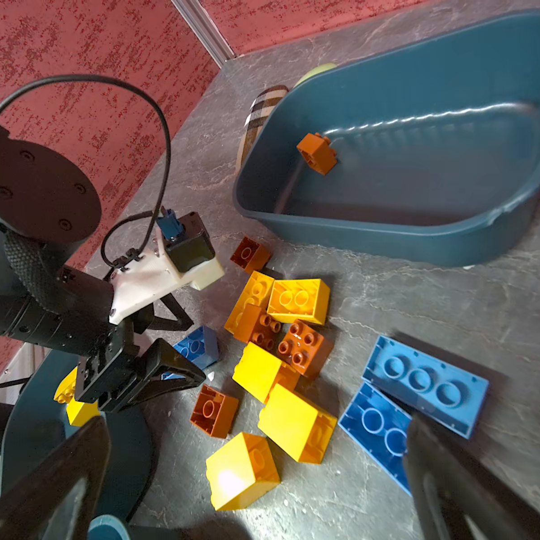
To reach the blue lego at (426, 383) starting at the yellow brick at (294, 422), which would be the wrong way to move in the image, left or right?
Answer:
left
Suppose the image is rotated so its right edge becomes the top edge. Would the blue lego at (426, 383) be above or below the yellow brick at (294, 422)?
Answer:
above
